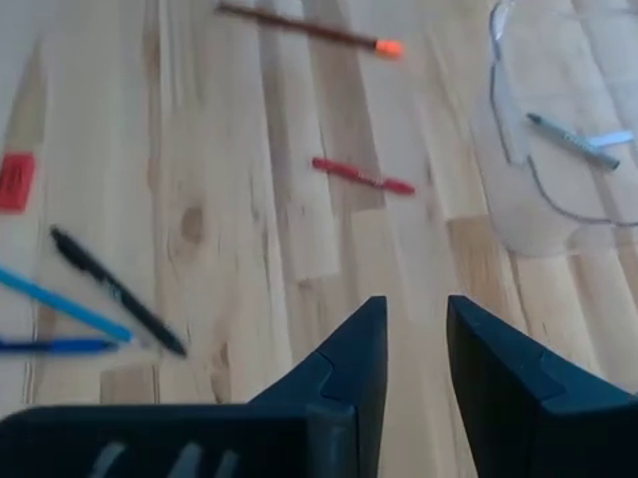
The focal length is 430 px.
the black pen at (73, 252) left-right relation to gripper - left
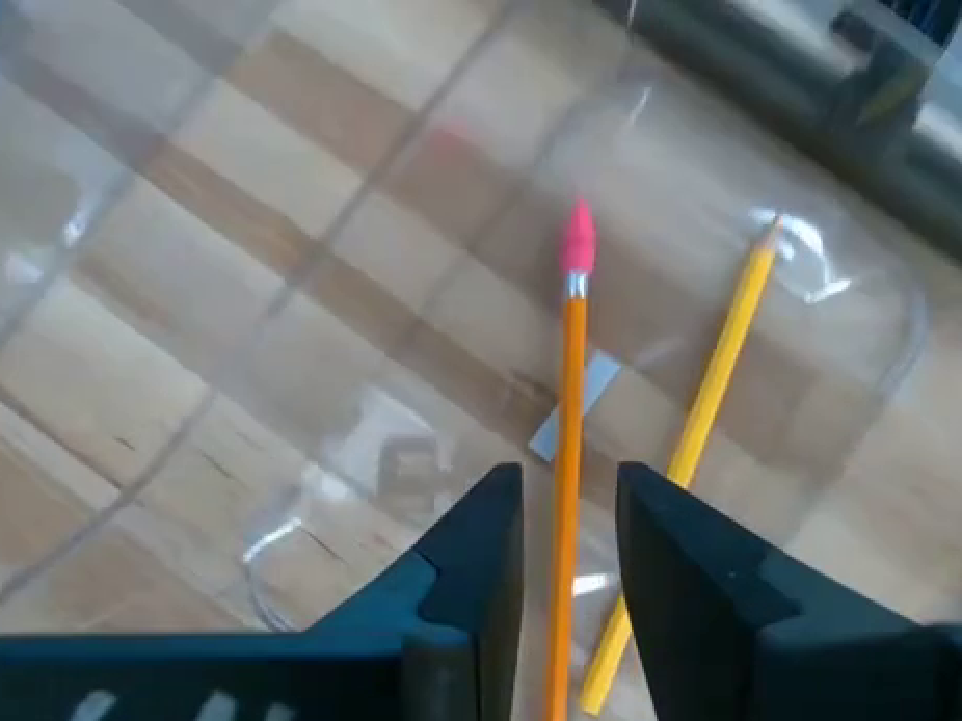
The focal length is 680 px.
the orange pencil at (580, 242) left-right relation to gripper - right
